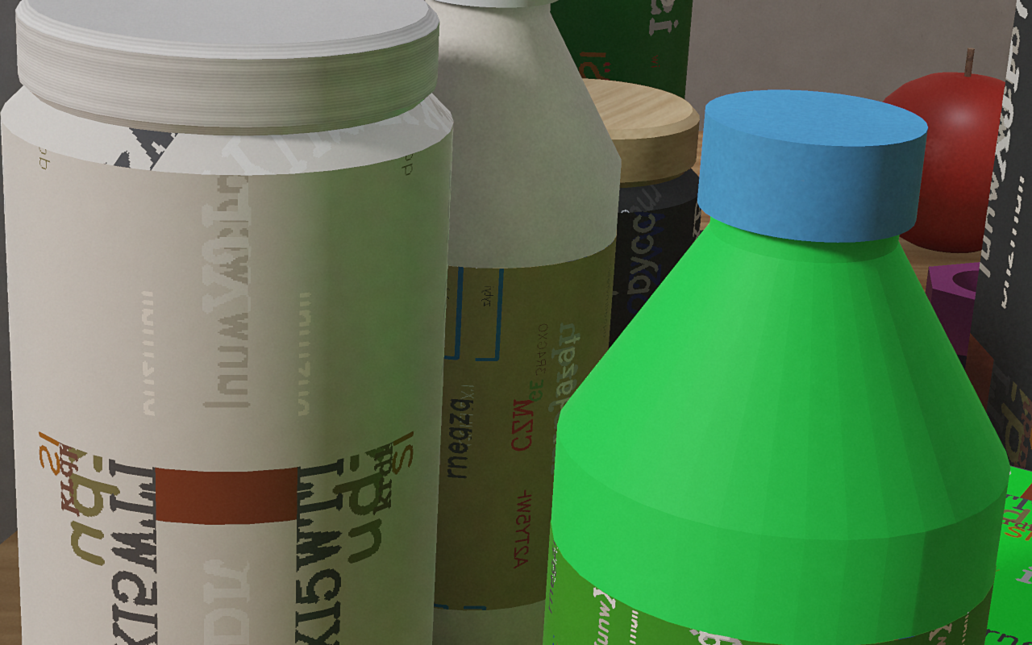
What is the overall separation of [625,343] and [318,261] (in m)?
0.067

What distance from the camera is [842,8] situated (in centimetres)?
393.5

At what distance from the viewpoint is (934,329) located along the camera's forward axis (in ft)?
0.883

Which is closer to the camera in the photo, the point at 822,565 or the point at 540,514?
the point at 822,565

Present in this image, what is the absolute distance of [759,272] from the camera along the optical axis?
0.262 metres

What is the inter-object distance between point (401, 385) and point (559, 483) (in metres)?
0.069

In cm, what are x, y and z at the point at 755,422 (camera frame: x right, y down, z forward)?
(3.1, 1.3, 25.7)

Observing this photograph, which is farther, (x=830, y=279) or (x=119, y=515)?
(x=119, y=515)

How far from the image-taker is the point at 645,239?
0.490m

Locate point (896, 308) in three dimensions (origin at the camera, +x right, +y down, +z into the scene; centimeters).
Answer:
(5.1, -0.2, 26.3)

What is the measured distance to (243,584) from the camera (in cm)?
33.7

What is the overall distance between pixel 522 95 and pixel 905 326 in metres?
0.149

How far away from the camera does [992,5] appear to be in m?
3.963

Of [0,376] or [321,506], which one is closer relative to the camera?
[321,506]

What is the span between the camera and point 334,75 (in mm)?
316

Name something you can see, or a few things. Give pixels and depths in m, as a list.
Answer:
- bottle (782,414): 0.256 m

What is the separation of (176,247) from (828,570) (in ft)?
0.398

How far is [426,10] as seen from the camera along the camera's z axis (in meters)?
0.342
